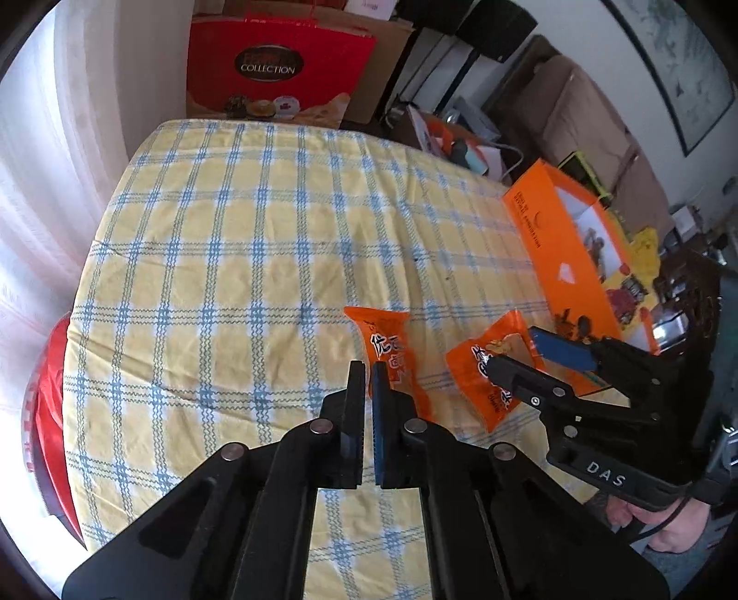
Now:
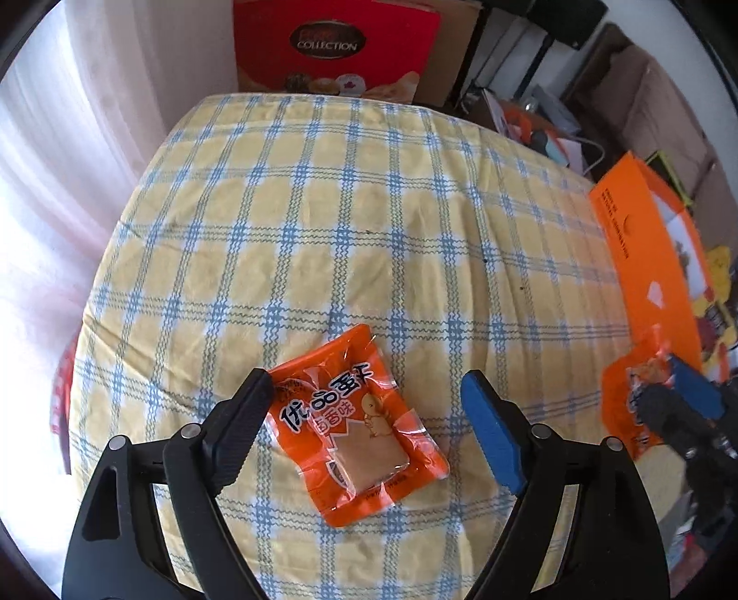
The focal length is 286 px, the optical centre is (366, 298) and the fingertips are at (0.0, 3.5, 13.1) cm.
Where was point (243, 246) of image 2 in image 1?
[220, 259]
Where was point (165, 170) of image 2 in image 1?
[136, 191]
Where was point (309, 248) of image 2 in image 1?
[277, 258]
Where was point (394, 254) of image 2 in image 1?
[344, 259]
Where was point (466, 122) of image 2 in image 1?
[394, 143]
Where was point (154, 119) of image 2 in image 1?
[118, 141]
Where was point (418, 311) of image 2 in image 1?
[367, 302]
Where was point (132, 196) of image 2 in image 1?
[104, 216]
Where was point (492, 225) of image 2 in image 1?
[419, 231]
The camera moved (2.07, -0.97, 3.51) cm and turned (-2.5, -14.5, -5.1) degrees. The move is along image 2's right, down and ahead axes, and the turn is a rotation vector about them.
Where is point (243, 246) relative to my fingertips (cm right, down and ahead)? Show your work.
Match in image 1: (220, 259)
Lens distortion: too large to triangulate
Depth by eye ≈ 13.9 cm
Right of the camera ≈ -6.5 cm
Down from the camera ≈ -2.7 cm
From the fingertips = (right, down, depth) − fingertips = (-6.5, -2.7, 13.9) − (0.0, 3.5, 13.1) = (-6.5, -6.2, 0.8) cm
Is that point where the fingertips would close? no
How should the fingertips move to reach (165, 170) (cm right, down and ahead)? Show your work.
Match in image 1: (136, 191)
Lens distortion: too large to triangulate
Depth by eye ≈ 15.2 cm
Right of the camera ≈ -14.4 cm
Down from the camera ≈ -9.2 cm
From the fingertips = (right, down, depth) − fingertips = (-14.4, -9.2, 15.2) − (0.0, 3.5, 13.1) = (-14.4, -12.7, 2.1) cm
Is that point where the fingertips would close? no
